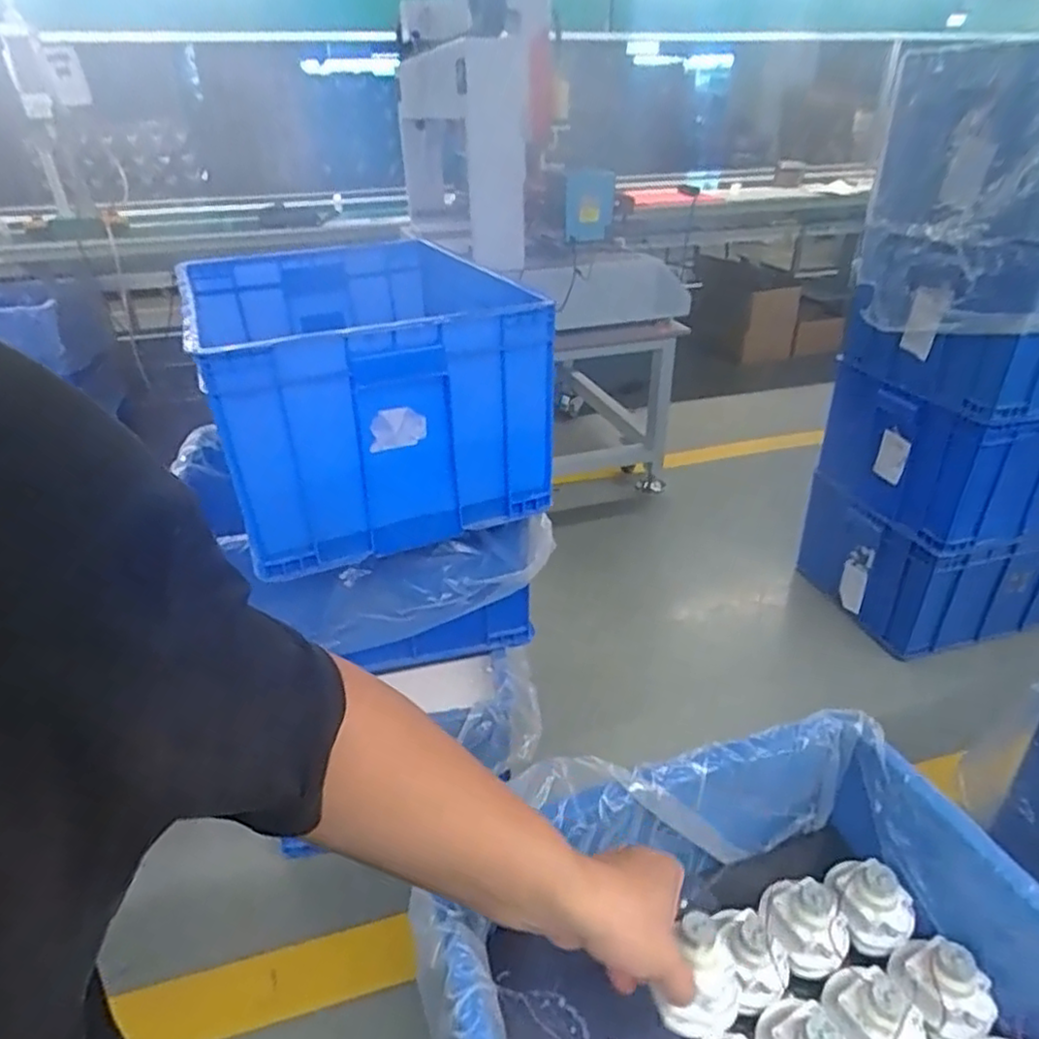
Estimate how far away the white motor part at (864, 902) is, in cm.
56.6
